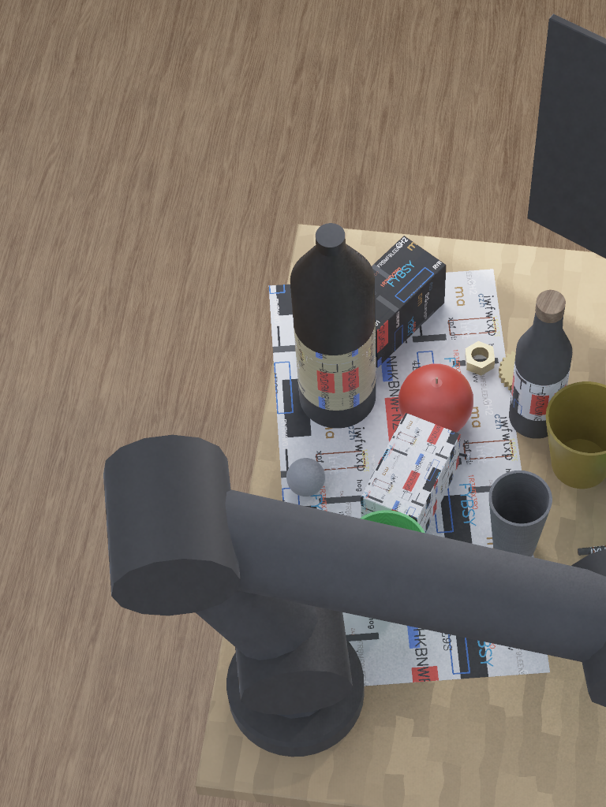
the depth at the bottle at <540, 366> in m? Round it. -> 1.9
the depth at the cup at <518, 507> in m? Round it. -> 2.0
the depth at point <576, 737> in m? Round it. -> 1.9
